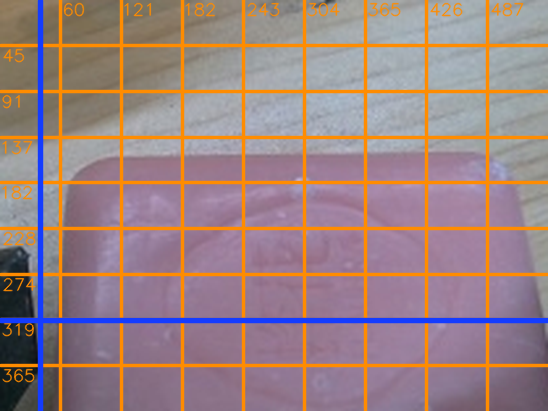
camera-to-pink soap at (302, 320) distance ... 8 centimetres
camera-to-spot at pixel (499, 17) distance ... 15 centimetres
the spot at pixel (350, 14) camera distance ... 14 centimetres
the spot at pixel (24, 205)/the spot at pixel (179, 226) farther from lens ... The spot at pixel (24, 205)
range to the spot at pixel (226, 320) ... 8 centimetres
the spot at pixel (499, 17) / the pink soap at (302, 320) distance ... 10 centimetres
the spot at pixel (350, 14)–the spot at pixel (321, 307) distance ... 8 centimetres
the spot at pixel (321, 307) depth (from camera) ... 9 centimetres
